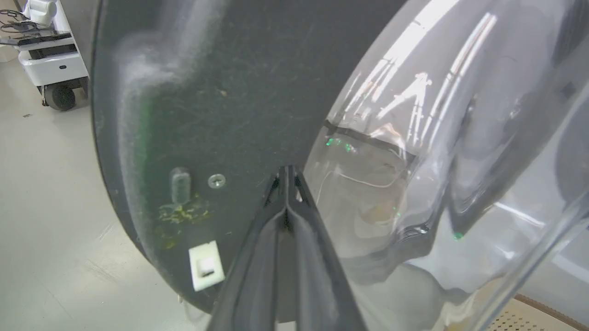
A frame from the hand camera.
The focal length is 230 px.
Quick one: depth of the surface at x=523, y=306?
1: 29.4 inches 2: 15.3 inches
2
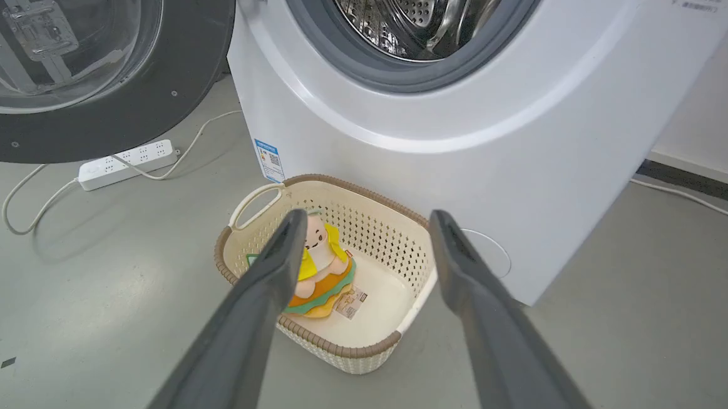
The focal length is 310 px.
Quick one: depth of the surface at x=265, y=128?
1: 10.0 inches 2: 6.5 inches 3: 15.4 inches 4: 23.5 inches
4
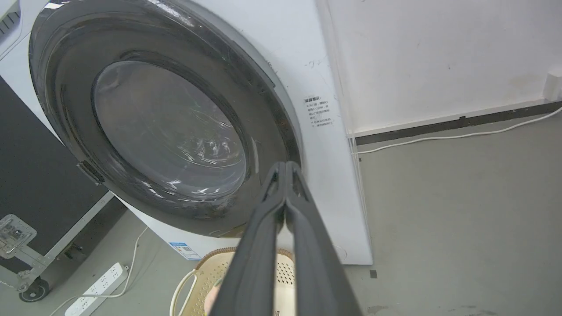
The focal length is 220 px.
Quick one: depth of the surface at x=214, y=155?
1: 26.8 inches 2: 11.6 inches 3: 17.6 inches 4: 7.6 inches
3
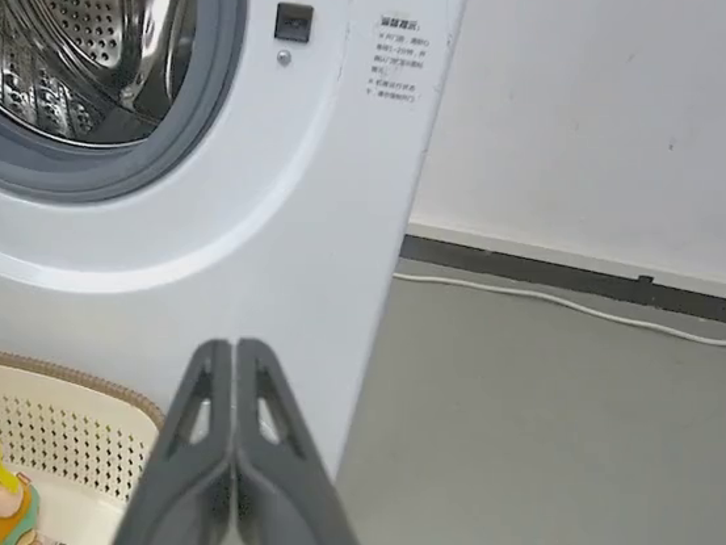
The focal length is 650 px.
Quick one: depth of the surface at x=498, y=252?
1: 22.3 inches 2: 42.5 inches
2
